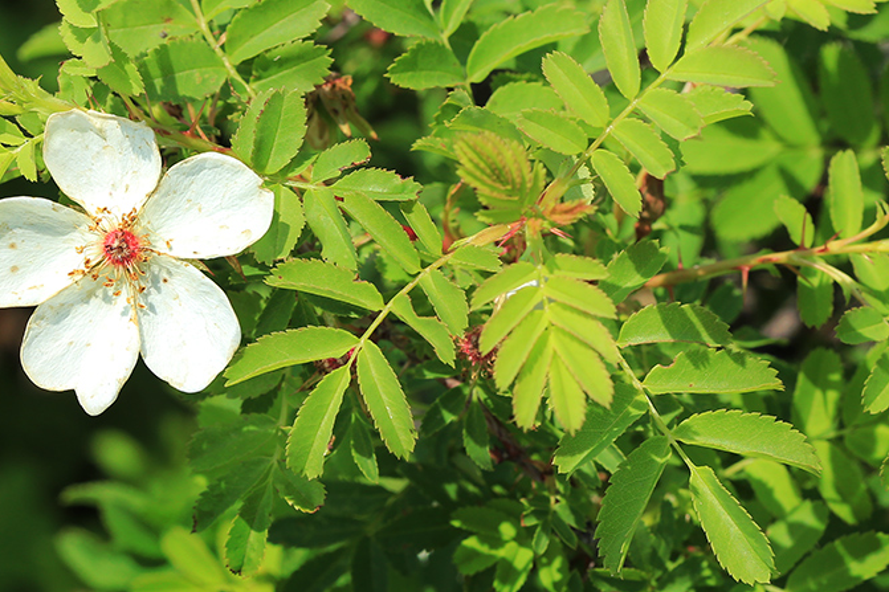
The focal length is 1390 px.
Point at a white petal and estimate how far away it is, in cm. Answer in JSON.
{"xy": [84, 343], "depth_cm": 20.4}
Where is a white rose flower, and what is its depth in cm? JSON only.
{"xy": [119, 258], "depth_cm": 20.3}
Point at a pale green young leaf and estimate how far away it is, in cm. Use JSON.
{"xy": [749, 436], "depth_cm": 20.8}
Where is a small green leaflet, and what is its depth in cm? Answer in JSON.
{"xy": [628, 499], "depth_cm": 20.5}
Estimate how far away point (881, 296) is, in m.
0.22
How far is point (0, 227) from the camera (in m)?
0.20
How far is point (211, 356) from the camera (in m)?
0.20
